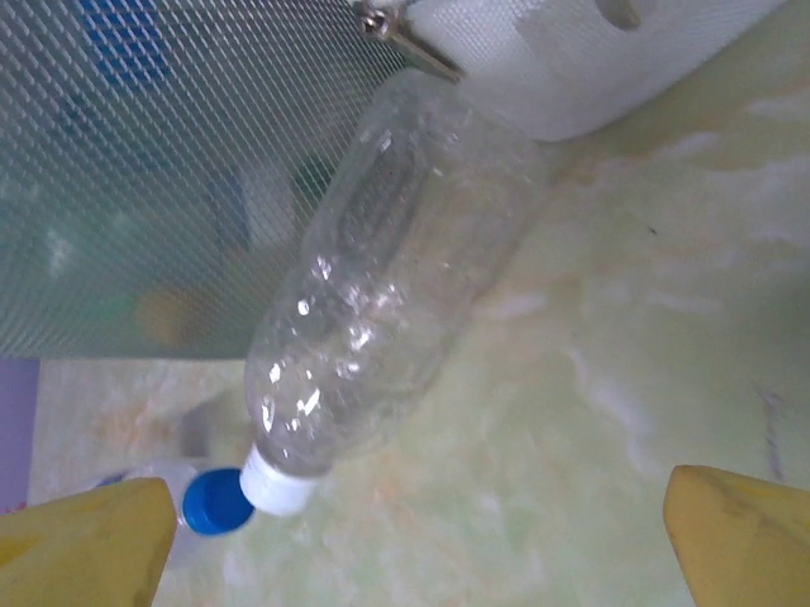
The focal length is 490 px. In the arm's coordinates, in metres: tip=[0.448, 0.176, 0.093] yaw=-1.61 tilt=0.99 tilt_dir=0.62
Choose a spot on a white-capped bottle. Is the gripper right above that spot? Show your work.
White-capped bottle: pixel (380, 291)
Spot straight below the gripper: (593, 475)
Gap right in the image ≈ -0.032 m
Gap up in the image ≈ 0.053 m
Image right, in the arm's axes = (cos(yaw), sin(yaw)) = (cos(-1.61), sin(-1.61)) = (-0.039, -0.999)
Image up, in the arm's axes = (-sin(yaw), cos(yaw)) = (0.999, -0.039)
Move = gap right × image right + gap up × image up = -0.032 × (-0.039, -0.999) + 0.053 × (0.999, -0.039) = (0.054, 0.030) m
Target = tip + move = (0.448, 0.176) + (0.054, 0.030) = (0.502, 0.206) m
Distance to move = √(0.054² + 0.030²) = 0.062 m
Lined up (within 0.02 m)? 0.062 ≥ 0.02, so no
